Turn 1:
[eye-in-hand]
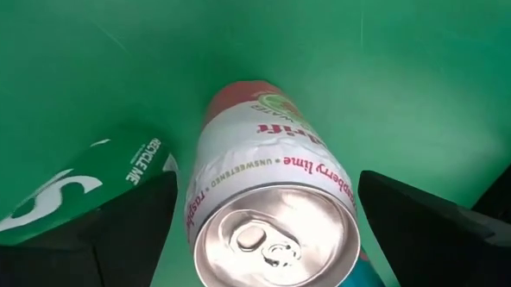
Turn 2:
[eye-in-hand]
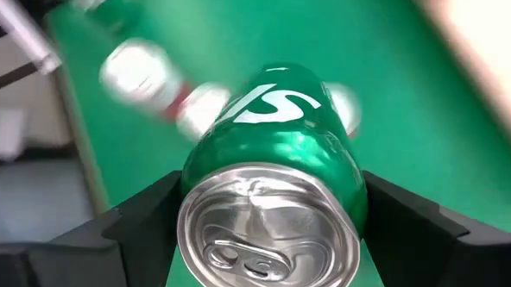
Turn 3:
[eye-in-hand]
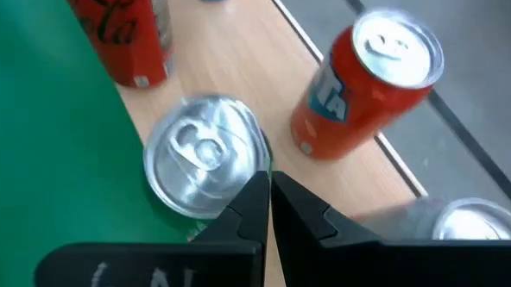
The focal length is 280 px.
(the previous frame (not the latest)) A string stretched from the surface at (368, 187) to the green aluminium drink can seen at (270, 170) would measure 41 mm.
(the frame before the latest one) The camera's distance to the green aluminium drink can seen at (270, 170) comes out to 73 mm.
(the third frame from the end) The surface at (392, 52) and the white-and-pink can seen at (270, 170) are 151 mm apart.
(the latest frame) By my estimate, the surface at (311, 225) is 66 mm from the camera.
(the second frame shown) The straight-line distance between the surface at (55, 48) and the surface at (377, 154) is 534 mm.
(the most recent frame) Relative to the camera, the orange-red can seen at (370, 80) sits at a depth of 154 mm.
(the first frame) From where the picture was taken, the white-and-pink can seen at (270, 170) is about 89 mm away.
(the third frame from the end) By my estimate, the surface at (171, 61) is 181 mm from the camera.
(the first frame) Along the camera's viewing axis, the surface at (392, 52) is 190 mm out.
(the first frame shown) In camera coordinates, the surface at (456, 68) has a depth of 198 mm.
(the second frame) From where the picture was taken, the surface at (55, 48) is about 460 mm away.
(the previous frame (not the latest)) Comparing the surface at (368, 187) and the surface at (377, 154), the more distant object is the surface at (377, 154).
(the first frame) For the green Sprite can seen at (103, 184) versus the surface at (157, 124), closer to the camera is the green Sprite can seen at (103, 184).
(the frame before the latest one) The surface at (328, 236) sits 78 mm from the camera.
